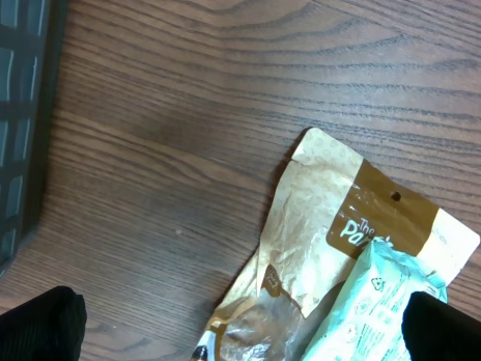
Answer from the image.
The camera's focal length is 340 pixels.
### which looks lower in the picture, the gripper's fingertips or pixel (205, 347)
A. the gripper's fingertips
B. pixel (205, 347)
B.

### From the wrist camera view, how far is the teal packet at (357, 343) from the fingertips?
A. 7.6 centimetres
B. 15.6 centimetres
B.

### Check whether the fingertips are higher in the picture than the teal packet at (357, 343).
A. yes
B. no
A.

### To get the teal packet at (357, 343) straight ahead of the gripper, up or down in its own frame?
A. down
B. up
A.

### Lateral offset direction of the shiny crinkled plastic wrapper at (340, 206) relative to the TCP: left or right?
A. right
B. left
A.

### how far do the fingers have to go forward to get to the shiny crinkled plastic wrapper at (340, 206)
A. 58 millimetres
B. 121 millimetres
B.

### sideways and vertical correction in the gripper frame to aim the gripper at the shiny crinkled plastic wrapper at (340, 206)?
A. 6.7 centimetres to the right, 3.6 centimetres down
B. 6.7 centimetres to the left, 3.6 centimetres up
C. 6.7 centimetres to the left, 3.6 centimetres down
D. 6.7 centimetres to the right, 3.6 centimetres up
A.

